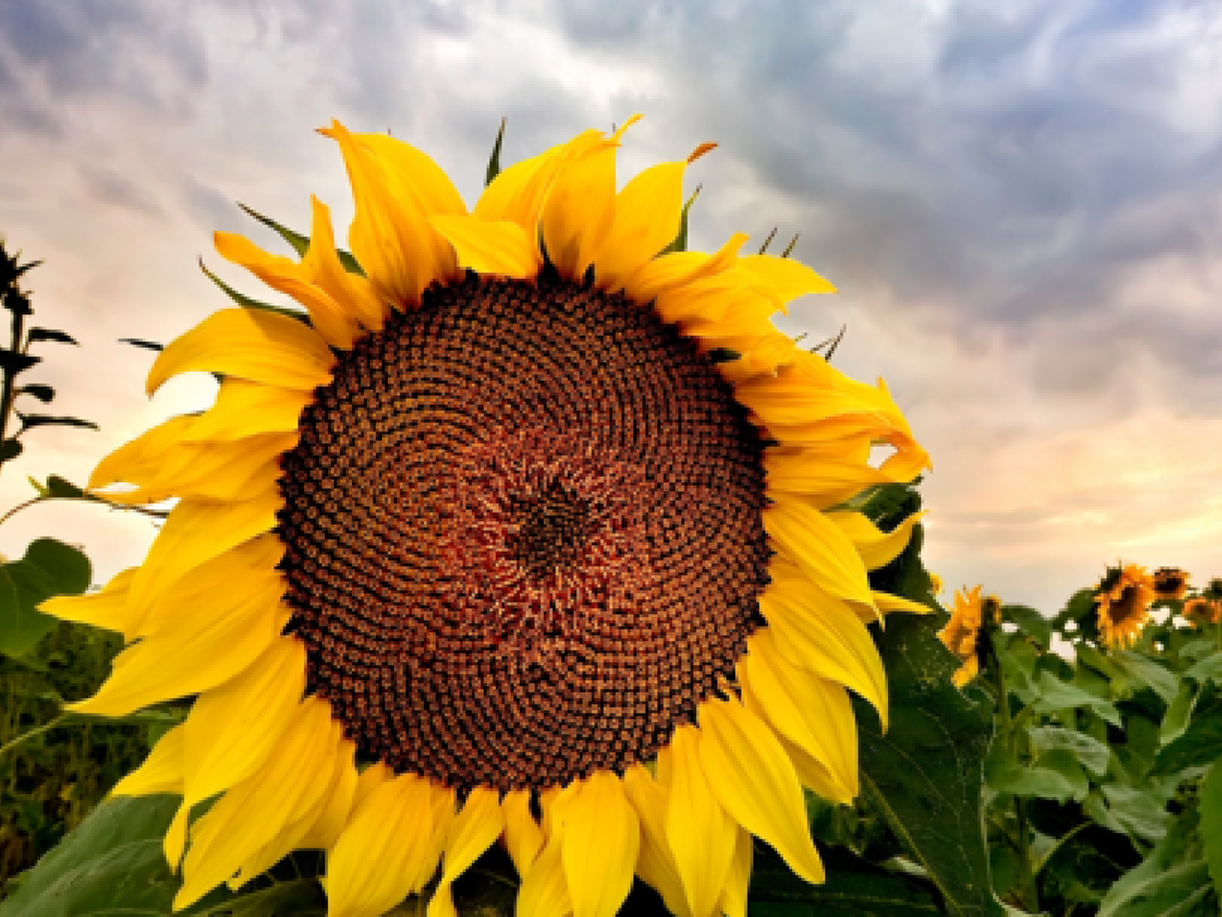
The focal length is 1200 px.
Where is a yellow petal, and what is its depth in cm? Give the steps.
Location: (202, 636)
Opposite edges: (107, 715), (279, 571)
Size in pixels = √((279 - 107)² + (715 - 571)²) = 224 px
Real size ≈ 7.5 cm
Distance from the camera = focal length × real size / size in pixels = 1200 × 7.5 / 224 = 40.2 cm
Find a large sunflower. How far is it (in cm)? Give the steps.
Location: (505, 559)
Opposite edges: (166, 850), (827, 282)
Size in pixels = √((827 - 166)² + (850 - 282)²) = 872 px
Real size ≈ 29.9 cm
Distance from the camera = focal length × real size / size in pixels = 1200 × 29.9 / 872 = 41.1 cm
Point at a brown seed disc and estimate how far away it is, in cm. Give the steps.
Location: (521, 535)
Opposite edges: (450, 785), (590, 289)
Size in pixels = √((590 - 450)² + (785 - 289)²) = 515 px
Real size ≈ 17.7 cm
Distance from the camera = focal length × real size / size in pixels = 1200 × 17.7 / 515 = 41.2 cm
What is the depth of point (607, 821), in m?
0.423
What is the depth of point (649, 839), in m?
0.429
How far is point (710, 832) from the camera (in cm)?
42.3
